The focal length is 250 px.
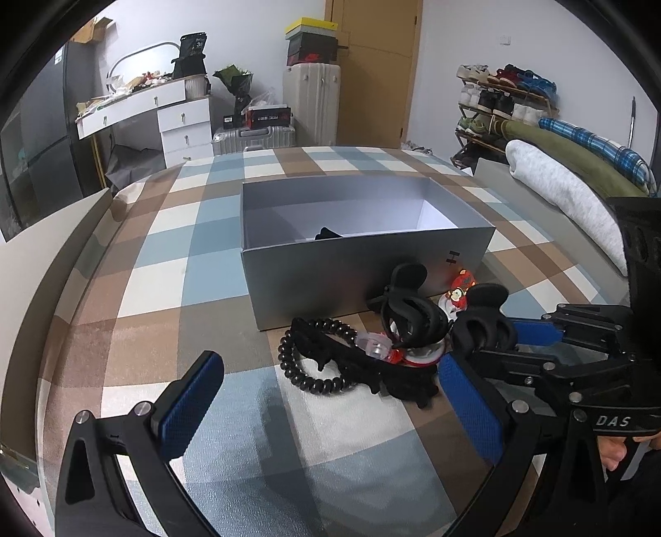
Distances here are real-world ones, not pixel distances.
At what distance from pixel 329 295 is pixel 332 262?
0.03m

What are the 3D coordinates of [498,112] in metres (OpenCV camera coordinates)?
(0.944, -0.963, 0.960)

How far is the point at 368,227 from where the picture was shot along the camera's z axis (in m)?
0.25

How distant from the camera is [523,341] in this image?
5.45 inches

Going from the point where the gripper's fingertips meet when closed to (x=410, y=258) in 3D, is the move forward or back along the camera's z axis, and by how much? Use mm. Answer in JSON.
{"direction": "forward", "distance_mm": 28}

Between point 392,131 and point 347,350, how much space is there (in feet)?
8.28

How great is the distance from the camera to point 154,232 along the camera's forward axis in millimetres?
241

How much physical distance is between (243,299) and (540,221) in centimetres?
49.8

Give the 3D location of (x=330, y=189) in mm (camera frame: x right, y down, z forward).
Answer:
(0, -81, 212)

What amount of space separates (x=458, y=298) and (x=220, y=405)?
0.597 feet

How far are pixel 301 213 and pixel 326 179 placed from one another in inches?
1.48

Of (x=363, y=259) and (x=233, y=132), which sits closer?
(x=363, y=259)

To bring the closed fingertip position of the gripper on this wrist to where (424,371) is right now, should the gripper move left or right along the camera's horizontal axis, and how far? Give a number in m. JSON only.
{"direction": "right", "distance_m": 0.055}

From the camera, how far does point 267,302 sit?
0.480 ft

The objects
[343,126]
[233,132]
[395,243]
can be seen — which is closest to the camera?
[395,243]

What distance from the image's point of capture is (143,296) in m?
0.17

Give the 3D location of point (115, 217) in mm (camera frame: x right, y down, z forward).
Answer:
(-309, -93, 260)

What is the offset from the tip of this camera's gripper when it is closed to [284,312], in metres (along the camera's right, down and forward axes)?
(-0.029, -0.016, 0.026)

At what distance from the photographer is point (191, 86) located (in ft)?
3.30

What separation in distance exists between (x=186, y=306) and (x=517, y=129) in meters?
0.59

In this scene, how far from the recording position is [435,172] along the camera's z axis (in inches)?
18.10

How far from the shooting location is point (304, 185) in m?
0.20

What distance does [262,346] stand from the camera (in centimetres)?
15.4

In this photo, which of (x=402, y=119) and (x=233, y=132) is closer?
(x=233, y=132)

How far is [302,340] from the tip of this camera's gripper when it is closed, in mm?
16

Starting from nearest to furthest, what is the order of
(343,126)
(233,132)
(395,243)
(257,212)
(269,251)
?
1. (269,251)
2. (395,243)
3. (257,212)
4. (233,132)
5. (343,126)
